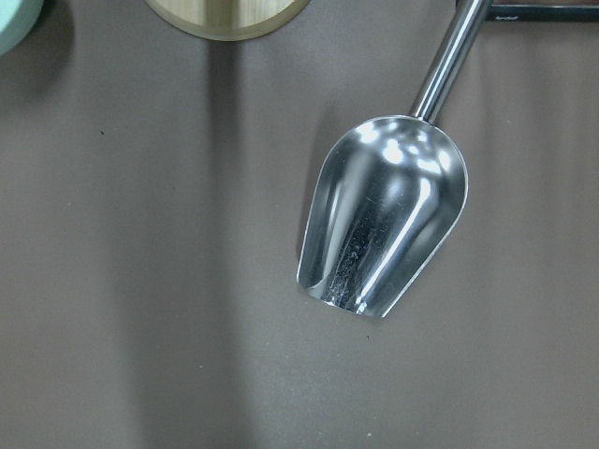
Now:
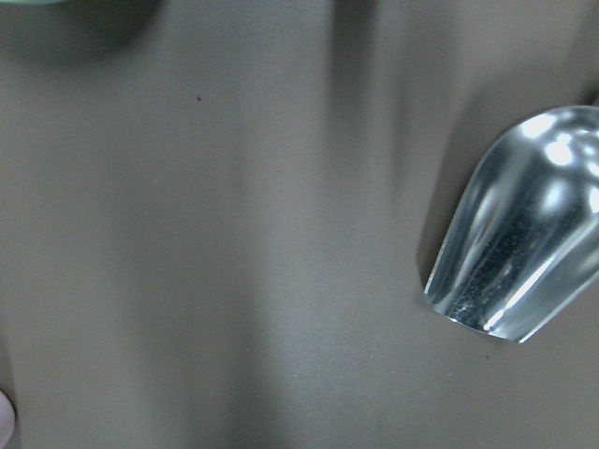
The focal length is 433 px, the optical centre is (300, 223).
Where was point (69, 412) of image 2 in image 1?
[1, 418]
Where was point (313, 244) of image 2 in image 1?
[207, 247]
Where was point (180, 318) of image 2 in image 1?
[96, 322]
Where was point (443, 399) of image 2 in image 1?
[334, 379]
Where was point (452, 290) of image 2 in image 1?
[323, 277]
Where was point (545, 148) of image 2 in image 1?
[379, 150]
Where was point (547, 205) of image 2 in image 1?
[388, 197]
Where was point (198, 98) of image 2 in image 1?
[103, 133]
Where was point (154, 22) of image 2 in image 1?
[64, 75]
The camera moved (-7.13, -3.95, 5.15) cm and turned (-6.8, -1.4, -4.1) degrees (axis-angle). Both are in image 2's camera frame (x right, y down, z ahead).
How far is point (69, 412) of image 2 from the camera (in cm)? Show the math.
Match in image 1: (1, 418)
Lens distortion: small
With the camera's turn undone = (1, 418) rotated by (6.8, 1.4, 4.1) degrees = (18, 337)
Shift in y = 337 - 412 = -75 px
Pixels from centre = 337 - 223 = 114 px
Depth = (focal length * move down - pixels from centre * move ahead) / shift = (433 * (-3.95) - 114 * 5.15) / (-75) = (-1710.35 - 587.1) / (-75) = -2297.45 / (-75) = 30.6 cm
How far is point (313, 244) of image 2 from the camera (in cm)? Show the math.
Match in image 1: (207, 247)
Lens distortion: small
With the camera's turn undone = (207, 247) rotated by (6.8, 1.4, 4.1) degrees = (218, 189)
Shift in x = 218 - 313 = -95 px
Pixels from centre = 218 - 300 = -82 px
Depth = (focal length * move right - pixels from centre * move ahead) / shift = (433 * (-7.13) - (-82) * 5.15) / (-95) = (-3087.29 - (-422.3)) / (-95) = -2664.99 / (-95) = 28.1 cm
